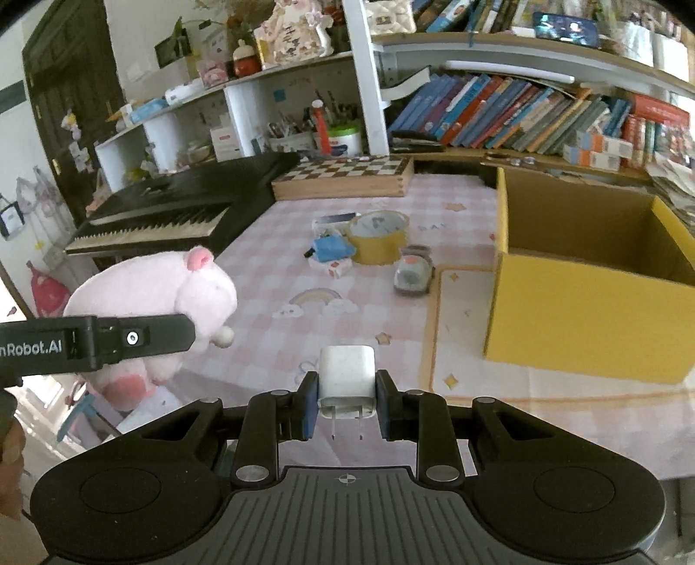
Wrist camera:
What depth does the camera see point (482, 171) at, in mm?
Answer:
Point (482, 171) sits about 575 millimetres away.
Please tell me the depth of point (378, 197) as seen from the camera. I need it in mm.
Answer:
I'd say 611 millimetres.
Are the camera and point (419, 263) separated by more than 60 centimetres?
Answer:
no
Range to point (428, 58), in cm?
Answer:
Estimated at 68.8 centimetres.
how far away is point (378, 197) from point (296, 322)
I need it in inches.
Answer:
13.7 inches or so.
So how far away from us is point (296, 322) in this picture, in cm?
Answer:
Depth: 37.2 centimetres.
